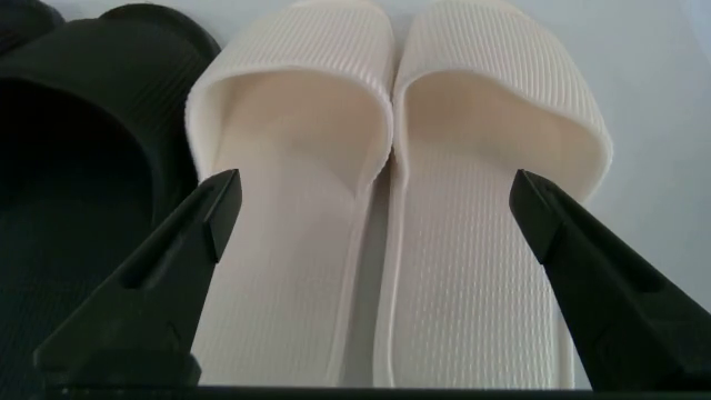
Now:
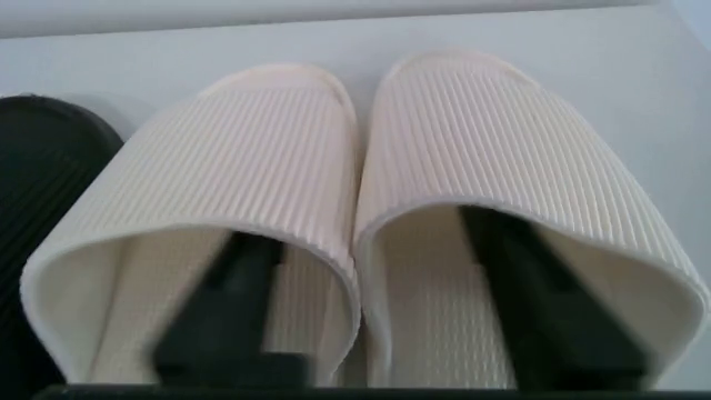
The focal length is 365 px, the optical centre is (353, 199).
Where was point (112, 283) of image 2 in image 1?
[216, 133]
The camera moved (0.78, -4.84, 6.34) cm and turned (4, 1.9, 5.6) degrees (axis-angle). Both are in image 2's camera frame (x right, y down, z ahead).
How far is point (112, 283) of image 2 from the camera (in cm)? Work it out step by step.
In image 1: (216, 133)
Lens distortion: small
Corrected for the turn = (216, 133) rotated by (-4, -1.9, -5.6) degrees = (199, 173)
Parallax in y = 173 - 283 = -110 px
Pixels from centre = 173 - 199 = -26 px
Depth = (focal length * move down - pixels from centre * move ahead) / parallax = (365 * (-4.84) - (-26) * 6.34) / (-110) = (-1766.6 - (-164.84)) / (-110) = -1601.76 / (-110) = 14.6 cm
